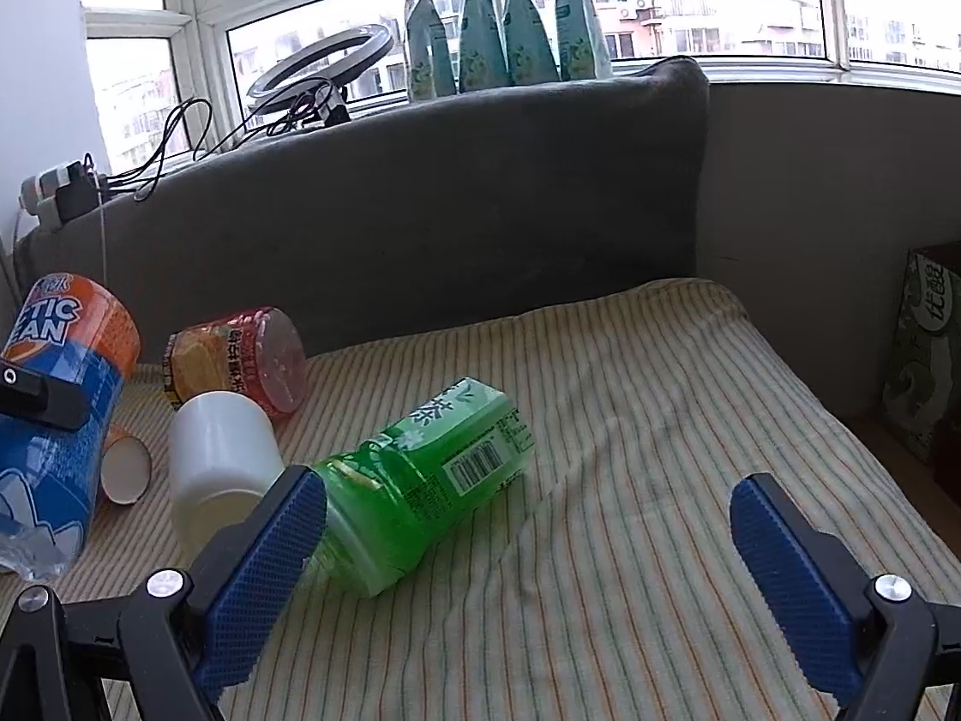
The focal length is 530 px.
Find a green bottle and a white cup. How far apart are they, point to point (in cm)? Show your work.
Green bottle: at (413, 482), depth ≈ 21.6 cm
White cup: at (222, 447), depth ≈ 23.1 cm
Gap across the image ≈ 10.5 cm
Depth gap = 23.1 - 21.6 = 1.5 cm
Total distance = √(gap across the image² + depth gap²) = √(10.5² + 1.5²) = 10.6 cm
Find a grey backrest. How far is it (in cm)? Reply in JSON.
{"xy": [475, 207], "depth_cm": 45.1}
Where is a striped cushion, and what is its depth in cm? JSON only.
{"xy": [579, 706], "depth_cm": 15.9}
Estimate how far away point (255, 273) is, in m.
0.456
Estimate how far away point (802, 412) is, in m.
0.275
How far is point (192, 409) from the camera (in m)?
0.261
